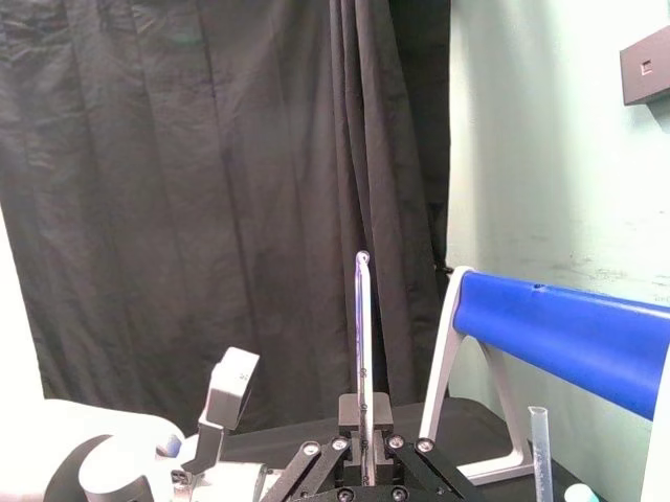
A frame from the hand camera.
<question>I'd like the distance from the camera to the spot at pixel [353, 374]. Measure in cm. Roughly is fine.</question>
<answer>Approximately 110 cm.</answer>
<question>I'm trying to tell which is farther from the camera, the spot at pixel [459, 250] or the spot at pixel [338, 310].</question>
<answer>The spot at pixel [459, 250] lies farther out.</answer>
<question>Give the 3D distance separating the spot at pixel [160, 208] and the spot at pixel [433, 402]. Measure in cm. Roughly is fine.</question>
<answer>Estimated: 98 cm.</answer>
